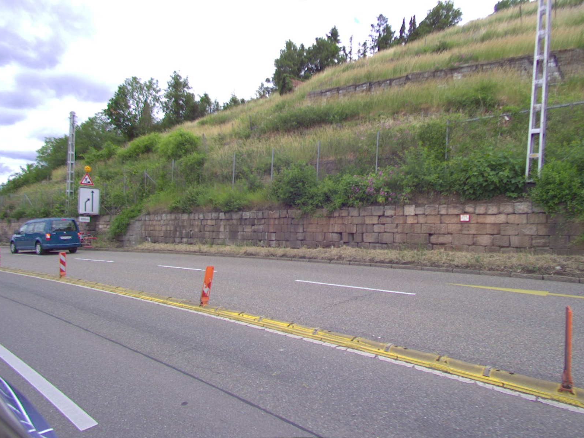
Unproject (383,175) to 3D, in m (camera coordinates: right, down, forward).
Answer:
(2.91, -1.34, 11.40)

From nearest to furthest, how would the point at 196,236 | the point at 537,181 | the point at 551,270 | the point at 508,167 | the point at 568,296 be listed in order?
the point at 568,296 < the point at 551,270 < the point at 537,181 < the point at 508,167 < the point at 196,236

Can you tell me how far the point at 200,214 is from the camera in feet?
57.3

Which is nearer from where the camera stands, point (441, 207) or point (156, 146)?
point (441, 207)

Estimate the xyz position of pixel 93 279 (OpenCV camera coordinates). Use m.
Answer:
(-5.54, 1.64, 10.40)

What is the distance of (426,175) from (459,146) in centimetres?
337

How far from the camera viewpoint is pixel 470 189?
32.9 ft

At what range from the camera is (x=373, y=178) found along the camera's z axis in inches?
482

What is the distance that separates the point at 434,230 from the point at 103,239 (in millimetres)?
19336

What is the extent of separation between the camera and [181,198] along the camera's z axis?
736 inches

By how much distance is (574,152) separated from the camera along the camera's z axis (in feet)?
30.8

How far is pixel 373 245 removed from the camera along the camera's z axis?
11.8 meters

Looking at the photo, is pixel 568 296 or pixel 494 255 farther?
pixel 494 255

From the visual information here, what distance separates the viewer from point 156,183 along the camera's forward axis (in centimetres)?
2166

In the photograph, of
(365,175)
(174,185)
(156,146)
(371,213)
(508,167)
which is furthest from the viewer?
(156,146)

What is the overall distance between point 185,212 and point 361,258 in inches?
384

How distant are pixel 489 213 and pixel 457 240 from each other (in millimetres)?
1114

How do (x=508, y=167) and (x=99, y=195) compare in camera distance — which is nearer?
(x=508, y=167)

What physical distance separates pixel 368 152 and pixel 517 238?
6.75 meters

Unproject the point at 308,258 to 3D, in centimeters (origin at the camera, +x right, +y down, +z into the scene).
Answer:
(59, 136, 1274)

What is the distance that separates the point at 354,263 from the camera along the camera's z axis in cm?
1146

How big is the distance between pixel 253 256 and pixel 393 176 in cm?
622

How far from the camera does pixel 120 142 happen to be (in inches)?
1833
